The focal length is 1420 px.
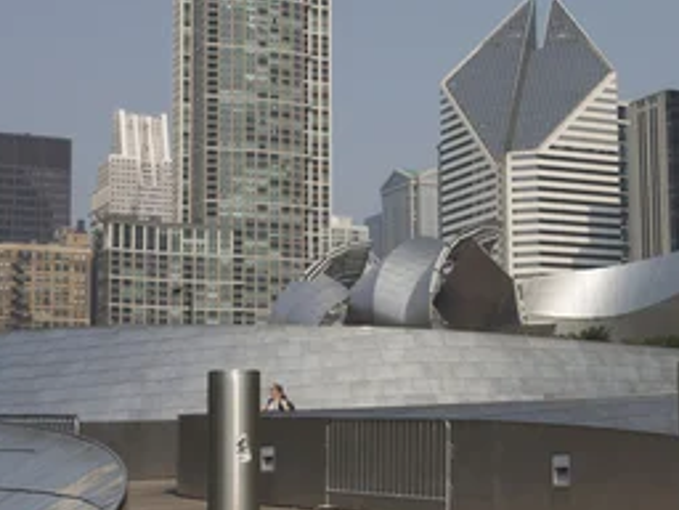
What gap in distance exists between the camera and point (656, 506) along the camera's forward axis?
44.4 feet

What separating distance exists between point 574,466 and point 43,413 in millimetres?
23108

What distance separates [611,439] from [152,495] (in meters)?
10.2

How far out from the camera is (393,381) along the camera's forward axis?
36.5 metres

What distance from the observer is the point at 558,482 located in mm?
14921

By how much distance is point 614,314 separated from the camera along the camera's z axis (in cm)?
7709

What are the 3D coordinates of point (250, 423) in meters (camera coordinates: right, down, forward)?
(-0.40, 0.76, 6.52)

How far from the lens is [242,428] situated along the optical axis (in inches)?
256

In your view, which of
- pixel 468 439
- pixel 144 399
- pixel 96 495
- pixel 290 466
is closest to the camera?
pixel 96 495

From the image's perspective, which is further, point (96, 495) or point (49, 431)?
point (49, 431)

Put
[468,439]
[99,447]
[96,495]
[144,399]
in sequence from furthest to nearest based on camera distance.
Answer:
1. [144,399]
2. [468,439]
3. [99,447]
4. [96,495]

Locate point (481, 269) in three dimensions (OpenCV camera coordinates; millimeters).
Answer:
(5500, 571, 55080)

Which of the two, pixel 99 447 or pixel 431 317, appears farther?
pixel 431 317

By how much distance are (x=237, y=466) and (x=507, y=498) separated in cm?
974

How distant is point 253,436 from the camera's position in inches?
258

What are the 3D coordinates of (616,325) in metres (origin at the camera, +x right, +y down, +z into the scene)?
(15.06, 3.84, 76.45)

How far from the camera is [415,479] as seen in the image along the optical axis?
17174 mm

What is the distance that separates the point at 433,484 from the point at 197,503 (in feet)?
15.9

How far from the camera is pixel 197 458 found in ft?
71.5

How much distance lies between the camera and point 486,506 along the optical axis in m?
16.1

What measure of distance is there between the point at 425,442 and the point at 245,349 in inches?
766

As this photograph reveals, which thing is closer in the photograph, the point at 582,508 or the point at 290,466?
the point at 582,508

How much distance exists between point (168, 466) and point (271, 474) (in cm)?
1040
